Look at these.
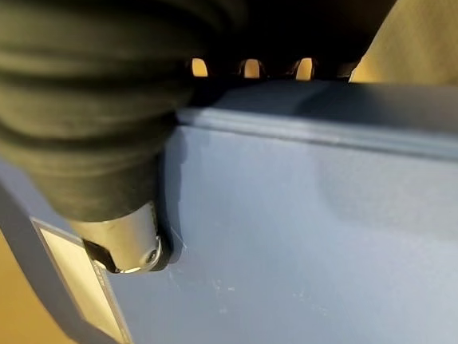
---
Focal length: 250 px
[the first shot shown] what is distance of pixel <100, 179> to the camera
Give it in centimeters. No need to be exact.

7 cm

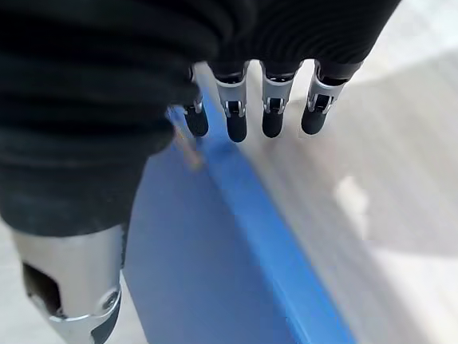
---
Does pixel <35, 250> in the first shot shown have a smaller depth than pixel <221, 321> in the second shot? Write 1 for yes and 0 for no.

1

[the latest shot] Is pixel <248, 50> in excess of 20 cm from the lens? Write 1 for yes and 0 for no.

0

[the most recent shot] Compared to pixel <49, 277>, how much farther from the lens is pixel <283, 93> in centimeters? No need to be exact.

8 cm

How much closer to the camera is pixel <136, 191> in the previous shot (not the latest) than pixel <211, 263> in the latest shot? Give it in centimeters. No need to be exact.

9 cm

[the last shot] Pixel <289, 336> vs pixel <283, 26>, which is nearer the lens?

pixel <283, 26>

